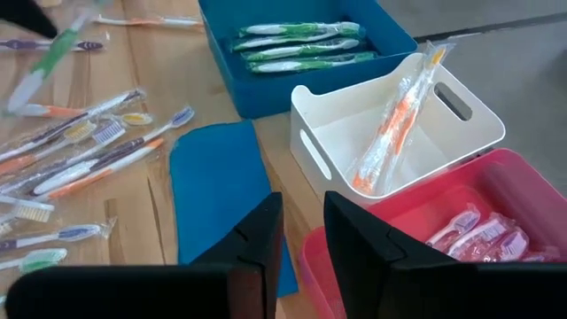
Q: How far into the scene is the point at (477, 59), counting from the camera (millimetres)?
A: Somewhere near 1966 mm.
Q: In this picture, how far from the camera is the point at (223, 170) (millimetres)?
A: Approximately 317 mm.
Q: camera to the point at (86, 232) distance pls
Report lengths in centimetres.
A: Estimated at 26.5 cm.
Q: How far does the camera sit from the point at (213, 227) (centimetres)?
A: Roughly 28.2 cm.
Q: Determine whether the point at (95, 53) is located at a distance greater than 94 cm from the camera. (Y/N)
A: N.
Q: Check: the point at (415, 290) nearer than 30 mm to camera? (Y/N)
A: N.
